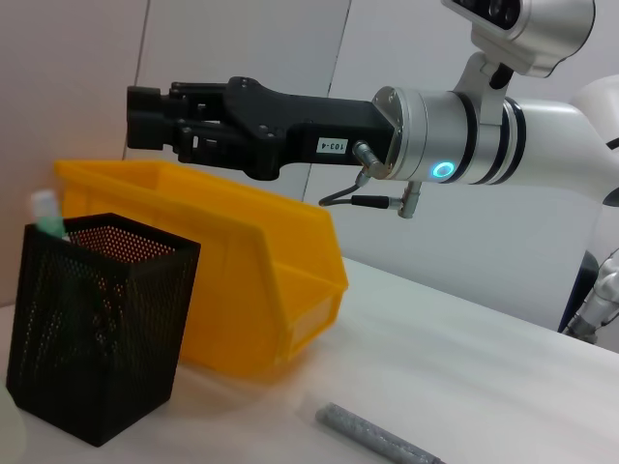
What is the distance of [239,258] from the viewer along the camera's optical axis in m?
0.412

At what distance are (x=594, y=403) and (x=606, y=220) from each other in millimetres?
2040

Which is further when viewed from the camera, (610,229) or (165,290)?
(610,229)

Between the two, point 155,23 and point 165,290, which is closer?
point 165,290

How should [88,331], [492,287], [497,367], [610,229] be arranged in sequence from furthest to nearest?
[610,229], [492,287], [497,367], [88,331]

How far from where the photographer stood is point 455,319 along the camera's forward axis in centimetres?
70.8

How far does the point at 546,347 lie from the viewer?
688 millimetres

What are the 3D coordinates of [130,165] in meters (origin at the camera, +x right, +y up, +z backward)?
(-0.155, 0.062, -0.532)

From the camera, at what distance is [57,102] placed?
18.01 inches

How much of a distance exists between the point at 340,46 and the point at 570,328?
1.461 m

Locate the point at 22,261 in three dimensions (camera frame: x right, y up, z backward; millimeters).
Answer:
(-155, -15, -330)

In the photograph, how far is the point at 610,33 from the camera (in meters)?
0.750

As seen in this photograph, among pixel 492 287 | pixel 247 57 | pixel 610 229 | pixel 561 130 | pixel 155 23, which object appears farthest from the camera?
pixel 610 229

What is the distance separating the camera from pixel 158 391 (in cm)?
37.4

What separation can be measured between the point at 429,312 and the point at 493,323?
85 millimetres

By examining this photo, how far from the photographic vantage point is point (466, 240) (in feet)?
2.759

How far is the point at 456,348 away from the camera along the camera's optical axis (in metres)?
0.614

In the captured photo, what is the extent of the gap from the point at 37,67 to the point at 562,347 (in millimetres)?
621

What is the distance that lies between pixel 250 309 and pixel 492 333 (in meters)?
0.381

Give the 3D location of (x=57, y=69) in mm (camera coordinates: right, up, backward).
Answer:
(-185, 125, -449)

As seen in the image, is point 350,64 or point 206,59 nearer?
point 206,59

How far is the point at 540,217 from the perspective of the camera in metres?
0.808

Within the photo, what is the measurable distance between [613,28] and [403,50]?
0.263 metres
